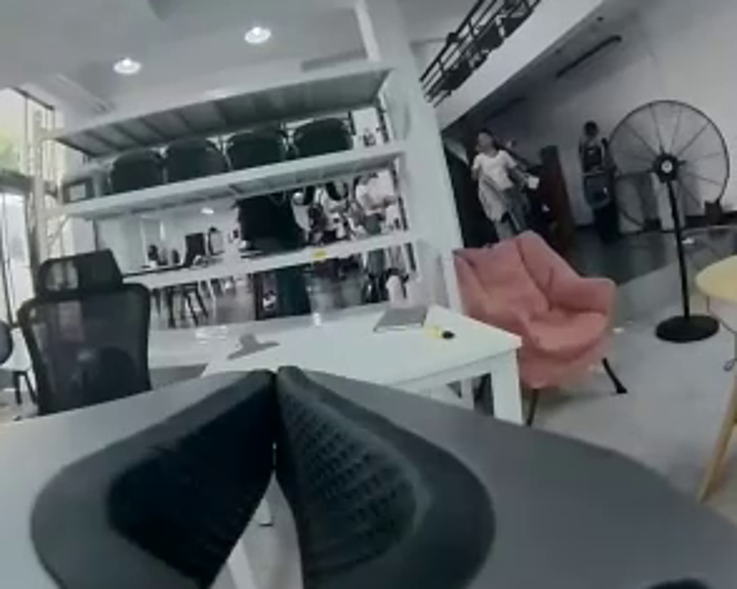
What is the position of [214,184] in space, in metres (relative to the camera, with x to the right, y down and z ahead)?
(-0.749, -0.523, 1.706)

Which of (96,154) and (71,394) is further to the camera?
(96,154)

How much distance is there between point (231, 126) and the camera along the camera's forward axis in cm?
221.4

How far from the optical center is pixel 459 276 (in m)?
2.424

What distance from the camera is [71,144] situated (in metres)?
1.670

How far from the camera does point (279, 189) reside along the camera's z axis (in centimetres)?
241.1

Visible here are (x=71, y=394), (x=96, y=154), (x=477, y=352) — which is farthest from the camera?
(x=96, y=154)

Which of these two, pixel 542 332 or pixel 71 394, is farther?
pixel 542 332

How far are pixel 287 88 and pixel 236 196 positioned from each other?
0.875 metres

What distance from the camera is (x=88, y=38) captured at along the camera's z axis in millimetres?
1888

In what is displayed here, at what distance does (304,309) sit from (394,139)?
1289 millimetres

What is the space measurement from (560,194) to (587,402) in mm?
3978

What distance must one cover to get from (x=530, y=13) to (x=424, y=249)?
4.276 meters

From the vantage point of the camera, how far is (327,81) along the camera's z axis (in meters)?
1.831

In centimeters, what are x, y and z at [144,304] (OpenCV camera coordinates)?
(-91.6, 8.2, 143.2)

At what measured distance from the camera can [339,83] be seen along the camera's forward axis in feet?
6.255

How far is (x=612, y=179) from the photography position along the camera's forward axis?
16.477ft

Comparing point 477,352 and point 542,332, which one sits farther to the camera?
point 542,332

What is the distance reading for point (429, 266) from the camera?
2.515 meters

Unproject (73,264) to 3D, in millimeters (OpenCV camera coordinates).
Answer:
(-1210, -62, 1298)

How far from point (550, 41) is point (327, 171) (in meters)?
4.033

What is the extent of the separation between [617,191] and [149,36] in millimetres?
6000

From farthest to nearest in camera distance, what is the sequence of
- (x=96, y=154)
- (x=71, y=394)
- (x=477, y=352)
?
(x=96, y=154), (x=71, y=394), (x=477, y=352)
